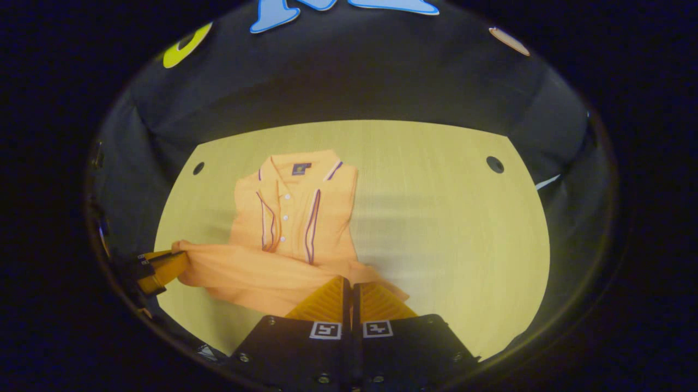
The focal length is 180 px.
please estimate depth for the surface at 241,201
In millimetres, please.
Maybe 318 millimetres.
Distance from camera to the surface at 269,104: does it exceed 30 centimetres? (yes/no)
yes
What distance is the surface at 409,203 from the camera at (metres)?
It's about 0.298 metres away.
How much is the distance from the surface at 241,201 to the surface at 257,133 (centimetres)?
It comes to 29.5 centimetres.
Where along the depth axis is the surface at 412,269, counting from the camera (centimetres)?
About 23.6 centimetres from the camera.
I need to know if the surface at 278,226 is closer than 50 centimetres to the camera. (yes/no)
yes
